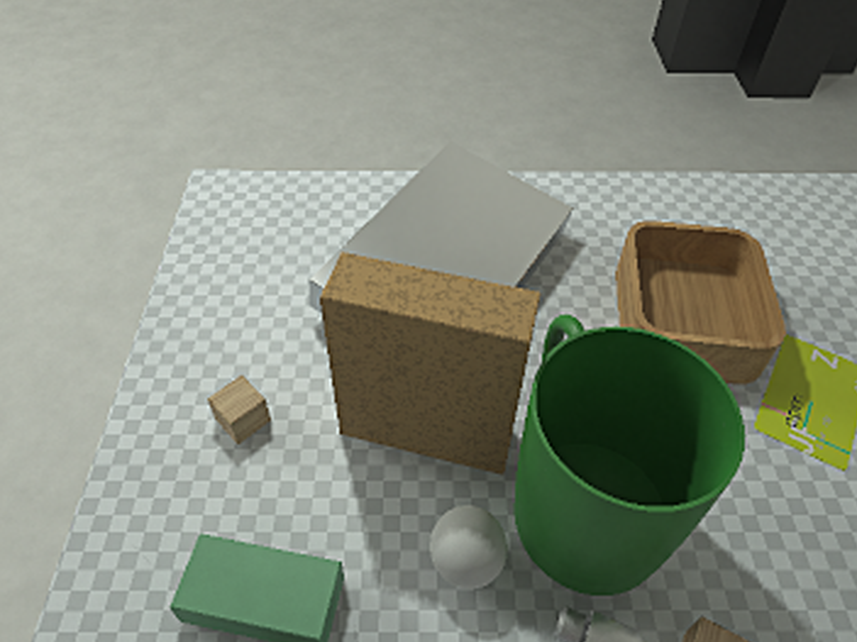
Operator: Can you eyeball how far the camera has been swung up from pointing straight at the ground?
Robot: Approx. 38 deg
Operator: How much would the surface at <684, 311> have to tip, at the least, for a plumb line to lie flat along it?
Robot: Approx. 90 deg
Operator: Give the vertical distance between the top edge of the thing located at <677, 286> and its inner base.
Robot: Approx. 0.035m
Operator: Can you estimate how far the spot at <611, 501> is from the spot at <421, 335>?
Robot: Approx. 0.111m
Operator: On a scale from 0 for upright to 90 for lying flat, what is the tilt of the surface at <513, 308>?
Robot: Approx. 90 deg
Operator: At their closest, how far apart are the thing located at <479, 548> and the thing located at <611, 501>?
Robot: Approx. 0.010m
